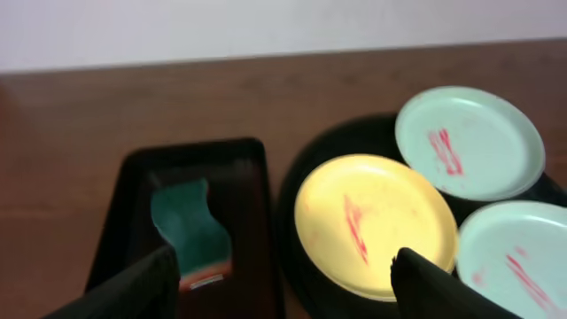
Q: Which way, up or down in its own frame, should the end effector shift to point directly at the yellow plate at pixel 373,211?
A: down
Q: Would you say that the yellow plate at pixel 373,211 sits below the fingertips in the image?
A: no
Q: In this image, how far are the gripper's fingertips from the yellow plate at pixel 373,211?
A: around 11.5 inches
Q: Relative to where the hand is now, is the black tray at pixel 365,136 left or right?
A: right
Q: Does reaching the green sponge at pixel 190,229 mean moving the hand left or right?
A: left
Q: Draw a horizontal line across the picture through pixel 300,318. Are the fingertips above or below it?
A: above
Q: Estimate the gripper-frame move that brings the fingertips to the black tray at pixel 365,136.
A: right: 4.8 inches, down: 3.6 inches, forward: 13.5 inches
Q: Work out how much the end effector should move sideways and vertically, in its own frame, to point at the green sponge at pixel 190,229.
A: left: 4.2 inches, down: 5.5 inches
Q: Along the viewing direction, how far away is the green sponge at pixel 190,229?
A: around 12.7 inches
